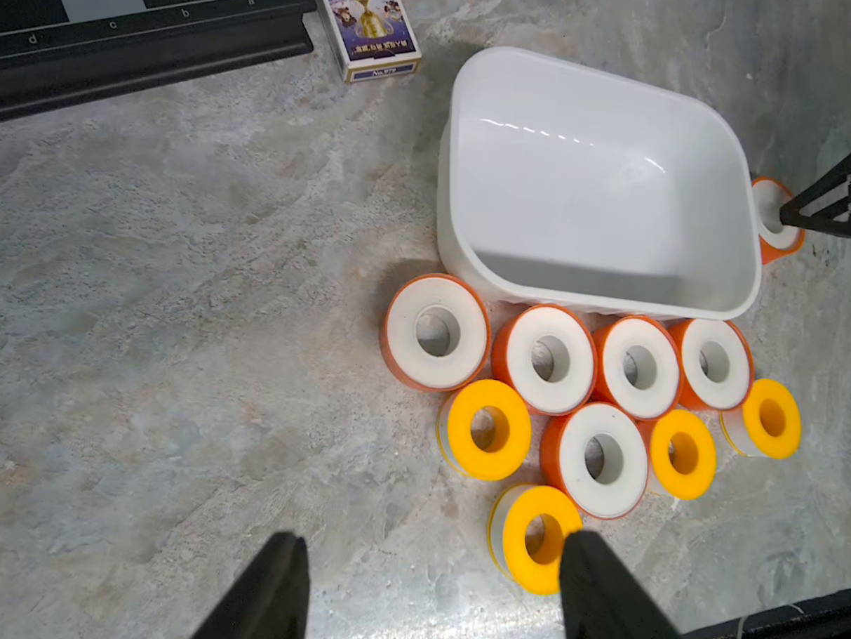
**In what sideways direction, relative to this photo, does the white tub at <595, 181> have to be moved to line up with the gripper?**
Left

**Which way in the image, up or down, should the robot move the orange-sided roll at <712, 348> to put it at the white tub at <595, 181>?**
Up

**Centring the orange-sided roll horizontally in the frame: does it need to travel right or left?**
Left

